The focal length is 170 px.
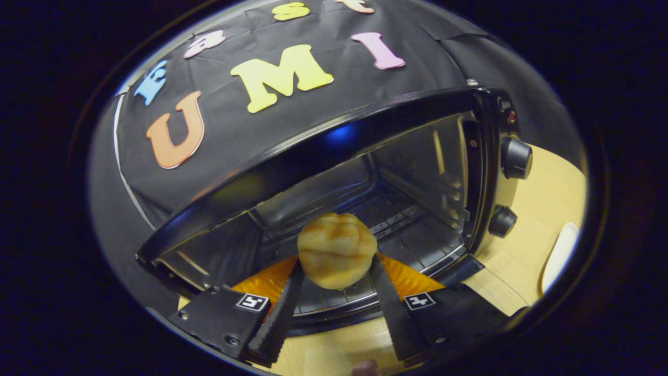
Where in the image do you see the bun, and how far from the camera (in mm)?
(336, 249), 117 mm

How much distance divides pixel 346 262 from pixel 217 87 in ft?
2.592

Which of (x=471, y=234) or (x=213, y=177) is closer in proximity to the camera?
(x=471, y=234)

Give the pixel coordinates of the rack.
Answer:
[339,297]

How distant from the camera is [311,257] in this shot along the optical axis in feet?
0.394

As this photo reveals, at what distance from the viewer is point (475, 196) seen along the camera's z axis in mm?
100

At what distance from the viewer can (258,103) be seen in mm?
508

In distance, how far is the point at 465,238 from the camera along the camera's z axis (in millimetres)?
127

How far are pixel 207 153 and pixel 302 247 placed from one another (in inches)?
24.12

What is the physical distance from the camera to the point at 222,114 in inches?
18.37

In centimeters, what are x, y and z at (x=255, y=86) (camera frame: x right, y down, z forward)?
(-31.5, -46.7, 48.0)

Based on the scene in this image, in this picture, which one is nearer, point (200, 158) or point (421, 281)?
point (421, 281)

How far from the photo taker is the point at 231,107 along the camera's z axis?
1.552ft

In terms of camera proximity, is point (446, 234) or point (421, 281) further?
point (446, 234)

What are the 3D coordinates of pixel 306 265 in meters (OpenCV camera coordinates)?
(-0.023, 0.067, 0.121)

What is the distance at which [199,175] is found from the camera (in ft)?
1.540

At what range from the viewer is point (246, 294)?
0.064 metres

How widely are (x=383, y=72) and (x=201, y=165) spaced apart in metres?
0.861

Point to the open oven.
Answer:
(365, 172)

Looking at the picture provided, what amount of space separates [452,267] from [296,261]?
15.5cm
